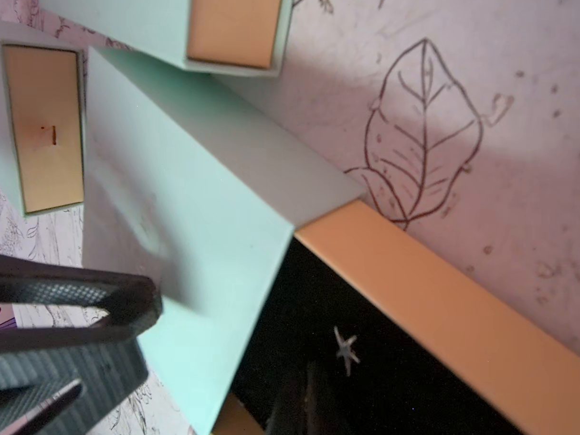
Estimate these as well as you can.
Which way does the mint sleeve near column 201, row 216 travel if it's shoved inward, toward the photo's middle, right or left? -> right
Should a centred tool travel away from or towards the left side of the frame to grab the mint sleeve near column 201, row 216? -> towards
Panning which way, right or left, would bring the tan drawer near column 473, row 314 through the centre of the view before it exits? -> right
